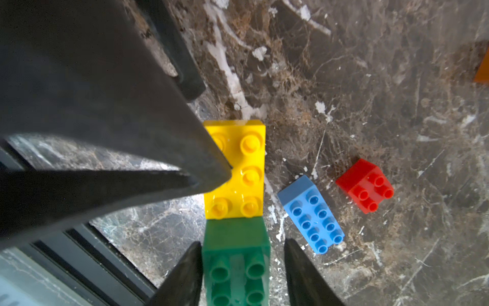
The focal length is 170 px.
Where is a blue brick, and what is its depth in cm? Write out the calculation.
Location: (304, 204)
Endpoints: (291, 184), (331, 244)
Size in the image = sqrt((331 - 291)**2 + (244 - 184)**2) = 72 px
True size ~ 6.7 cm
Distance from the camera = focal length * true size / size in the image = 170 * 6.7 / 72 = 15.8 cm
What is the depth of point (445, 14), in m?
0.13
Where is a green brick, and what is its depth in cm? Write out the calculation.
Location: (236, 241)
Endpoints: (203, 261), (269, 261)
Size in the image = 269 - 203 = 66 px
True size ~ 3.1 cm
Distance from the camera = focal length * true size / size in the image = 170 * 3.1 / 66 = 8.0 cm
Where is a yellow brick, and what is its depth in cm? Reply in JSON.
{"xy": [238, 136], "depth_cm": 8.1}
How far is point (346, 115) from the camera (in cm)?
14.6
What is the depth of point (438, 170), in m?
0.17
